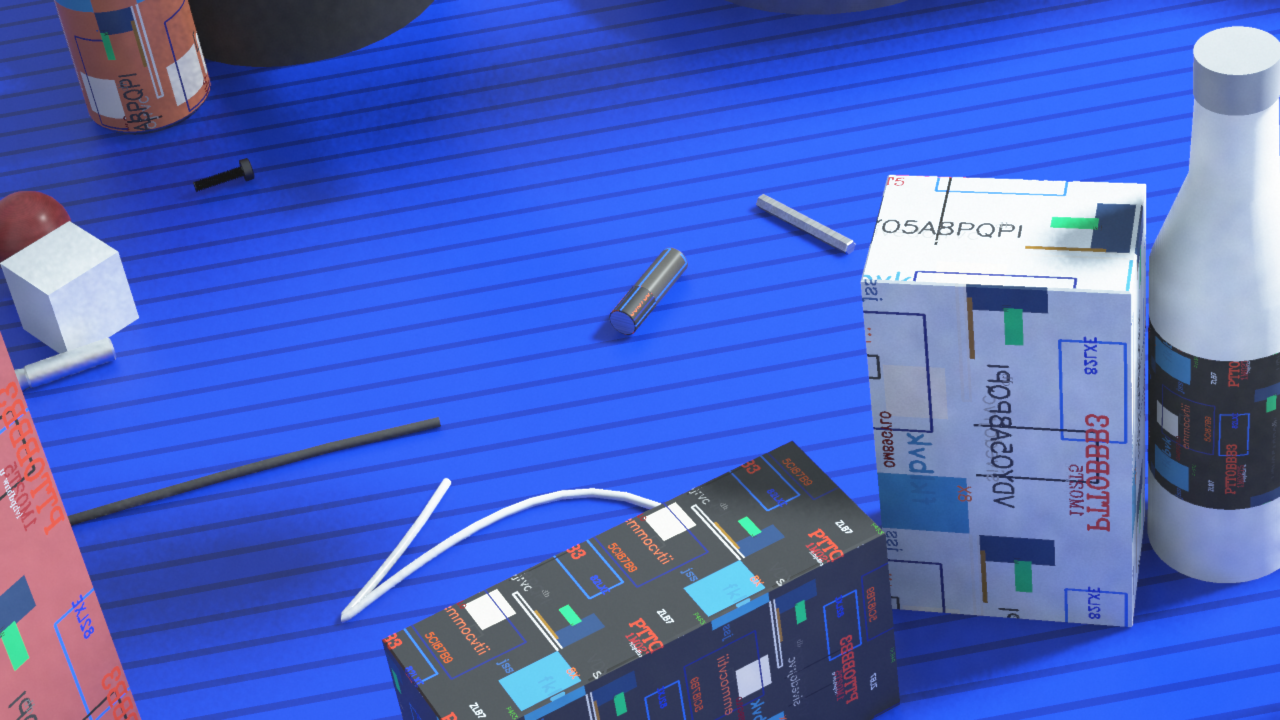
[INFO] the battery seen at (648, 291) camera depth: 118.8 centimetres.
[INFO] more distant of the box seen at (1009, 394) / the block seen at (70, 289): The block.
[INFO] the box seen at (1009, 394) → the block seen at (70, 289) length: 47.8 centimetres.
